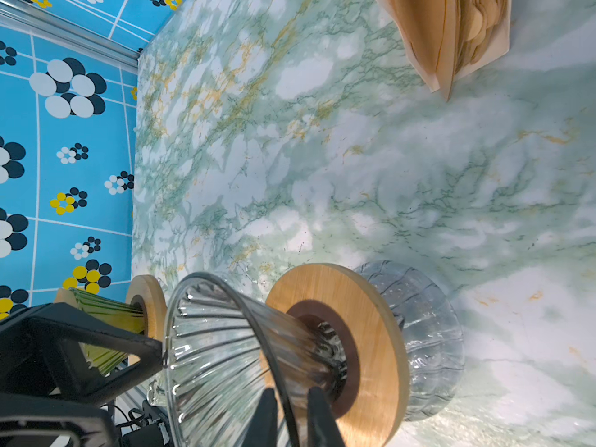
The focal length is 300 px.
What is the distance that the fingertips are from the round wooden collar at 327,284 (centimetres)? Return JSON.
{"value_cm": 7.8}
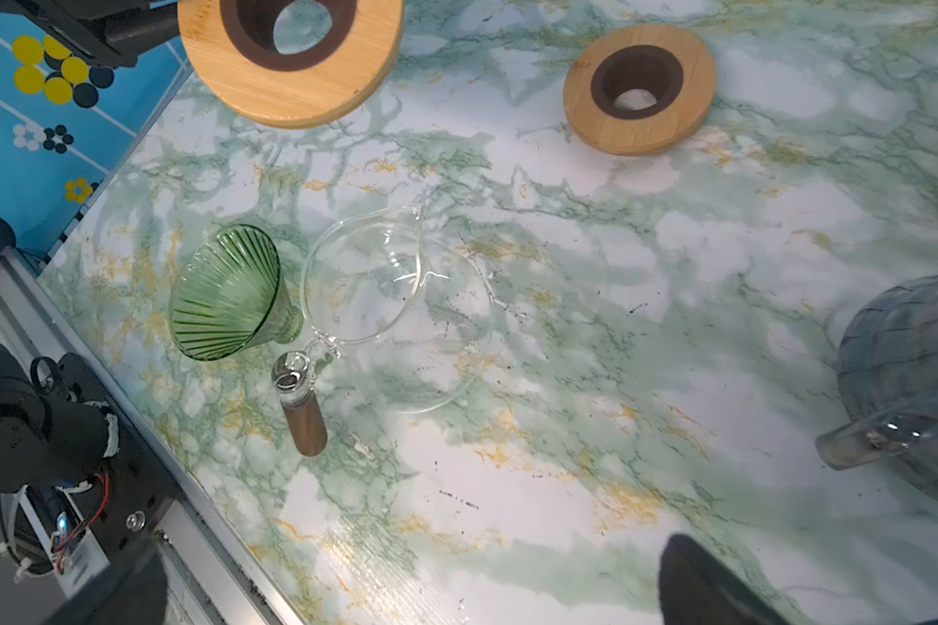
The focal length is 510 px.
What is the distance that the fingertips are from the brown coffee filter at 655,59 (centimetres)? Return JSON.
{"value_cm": 37.3}
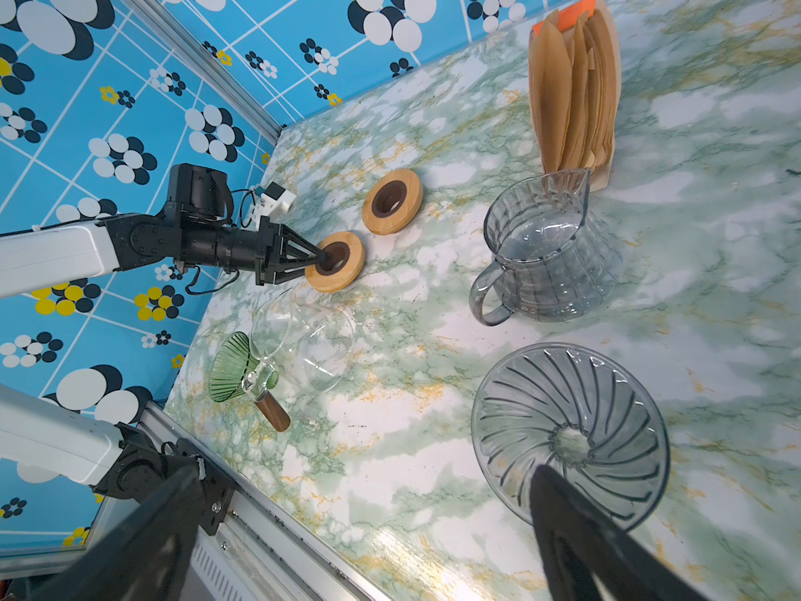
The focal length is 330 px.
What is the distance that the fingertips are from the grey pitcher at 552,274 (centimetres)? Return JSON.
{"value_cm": 23.3}
